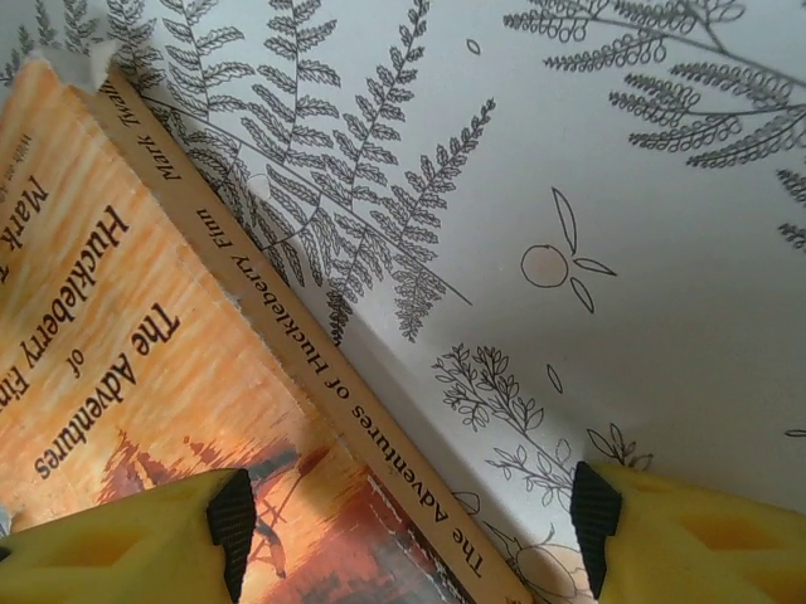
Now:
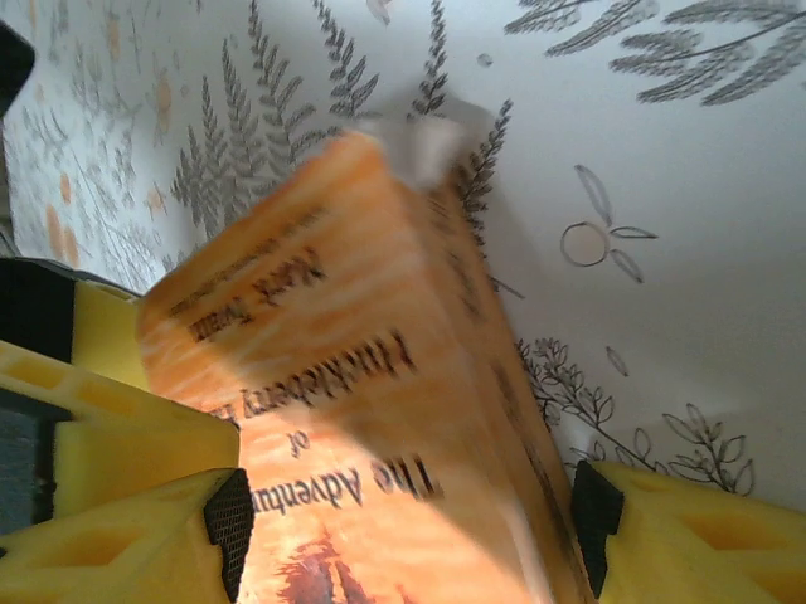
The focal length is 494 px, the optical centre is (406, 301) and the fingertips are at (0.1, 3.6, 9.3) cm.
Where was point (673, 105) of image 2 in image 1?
[660, 155]
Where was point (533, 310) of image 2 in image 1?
[481, 319]
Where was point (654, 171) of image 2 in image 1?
[626, 213]
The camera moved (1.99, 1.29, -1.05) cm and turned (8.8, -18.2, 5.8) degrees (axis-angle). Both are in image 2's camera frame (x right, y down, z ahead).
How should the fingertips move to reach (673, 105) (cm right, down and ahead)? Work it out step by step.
In image 1: (660, 155)
Lens distortion: small
Corrected for the turn = (660, 155) rotated by (-8.8, 18.2, -5.8) degrees = (870, 171)
Shift in x = 870 − 673 = 197 px
Pixels from centre = 870 − 406 = 464 px
Depth = (focal length × move right − pixels from centre × move ahead) ÷ shift = (494 × 1.99 − 464 × (-1.05)) ÷ 197 = (983.06 − (-487.2)) ÷ 197 = 1470.26 ÷ 197 = 7.5 cm
Right of the camera = (x − centre x) × depth ÷ focal length = (673 − 406) × 7.5 ÷ 494 = 4.1 cm
Down from the camera = (y − centre y) × depth ÷ focal length = (105 − 301) × 7.5 ÷ 494 = -3.0 cm
Offset = (right, down, depth) − fingertips = (4.1, -3.0, 7.5) − (0.1, 3.6, 9.3) = (4.0, -6.6, -1.8) cm
Between the fingers? no
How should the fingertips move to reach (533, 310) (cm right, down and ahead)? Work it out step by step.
In image 1: (481, 319)
Lens distortion: small
Corrected for the turn = (481, 319) rotated by (-8.8, 18.2, -5.8) degrees = (665, 385)
Shift in x = 665 − 533 = 132 px
Pixels from centre = 665 − 406 = 259 px
Depth = (focal length × move right − pixels from centre × move ahead) ÷ shift = (494 × 1.99 − 259 × (-1.05)) ÷ 132 = (983.06 − (-271.95)) ÷ 132 = 1255.01 ÷ 132 = 9.5 cm
Right of the camera = (x − centre x) × depth ÷ focal length = (533 − 406) × 9.5 ÷ 494 = 2.4 cm
Down from the camera = (y − centre y) × depth ÷ focal length = (310 − 301) × 9.5 ÷ 494 = 0.2 cm
Offset = (right, down, depth) − fingertips = (2.4, 0.2, 9.5) − (0.1, 3.6, 9.3) = (2.3, -3.4, 0.2) cm
Between the fingers? no
